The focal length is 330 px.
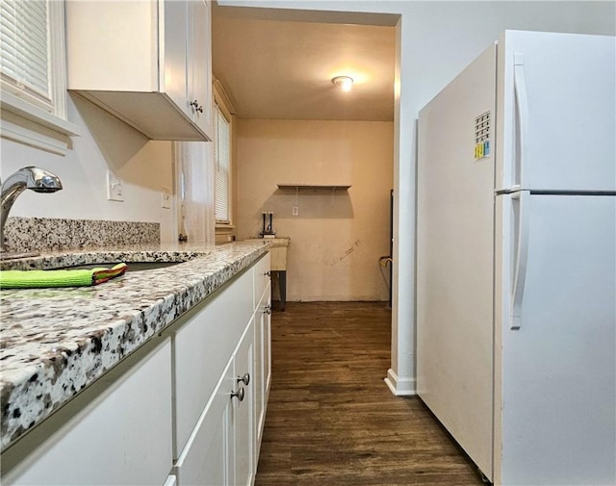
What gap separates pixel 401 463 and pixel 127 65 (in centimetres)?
186

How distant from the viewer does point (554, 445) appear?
1.17m

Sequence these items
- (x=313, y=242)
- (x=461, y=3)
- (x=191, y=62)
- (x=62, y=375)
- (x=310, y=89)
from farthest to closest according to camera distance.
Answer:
(x=313, y=242)
(x=310, y=89)
(x=461, y=3)
(x=191, y=62)
(x=62, y=375)

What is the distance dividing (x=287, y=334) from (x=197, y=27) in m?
2.44

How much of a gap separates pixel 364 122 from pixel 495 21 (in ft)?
8.46

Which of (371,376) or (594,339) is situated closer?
(594,339)

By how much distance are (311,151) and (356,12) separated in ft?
8.53

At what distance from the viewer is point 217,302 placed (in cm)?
66

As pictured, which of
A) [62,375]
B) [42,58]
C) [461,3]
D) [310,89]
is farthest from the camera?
[310,89]

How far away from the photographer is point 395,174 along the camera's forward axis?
2.07m

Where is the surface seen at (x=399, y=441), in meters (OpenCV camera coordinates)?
(0.43, 0.92, 1.53)

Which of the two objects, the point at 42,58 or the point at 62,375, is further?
the point at 42,58

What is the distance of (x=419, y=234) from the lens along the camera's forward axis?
1.90 metres

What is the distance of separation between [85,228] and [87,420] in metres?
1.20

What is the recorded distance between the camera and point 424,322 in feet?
5.95

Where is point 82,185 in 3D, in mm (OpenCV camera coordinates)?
(-845, -216, 1235)

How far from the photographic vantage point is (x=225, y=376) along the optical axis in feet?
2.40

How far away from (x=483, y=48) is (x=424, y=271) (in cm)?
140

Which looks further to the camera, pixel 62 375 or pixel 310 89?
pixel 310 89

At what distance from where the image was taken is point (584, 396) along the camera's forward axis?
1.18 meters

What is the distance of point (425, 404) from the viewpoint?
5.89 feet

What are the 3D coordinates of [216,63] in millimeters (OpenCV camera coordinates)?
(-836, -1627, 3000)

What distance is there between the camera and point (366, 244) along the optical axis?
15.0ft
